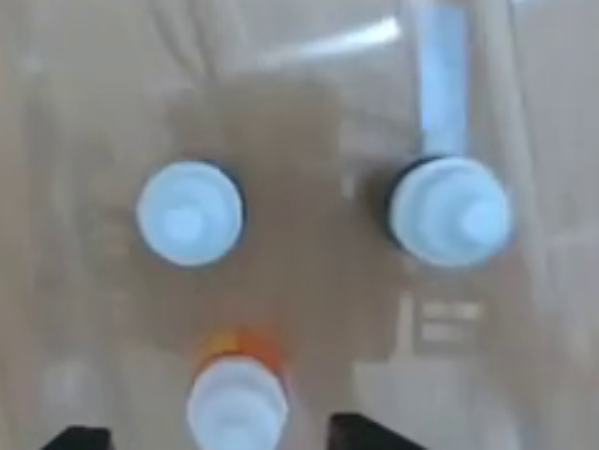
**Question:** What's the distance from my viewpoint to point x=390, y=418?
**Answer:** Roughly 0.186 m.

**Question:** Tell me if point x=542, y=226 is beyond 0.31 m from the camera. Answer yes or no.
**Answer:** No.

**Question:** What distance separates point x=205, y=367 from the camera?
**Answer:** Roughly 0.166 m.

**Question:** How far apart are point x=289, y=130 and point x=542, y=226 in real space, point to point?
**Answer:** Roughly 0.057 m.

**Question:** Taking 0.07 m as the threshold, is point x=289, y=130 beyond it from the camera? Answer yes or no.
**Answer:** Yes.

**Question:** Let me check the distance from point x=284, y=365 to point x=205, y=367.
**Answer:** Roughly 0.024 m.

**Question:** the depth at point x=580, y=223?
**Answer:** Roughly 0.184 m.

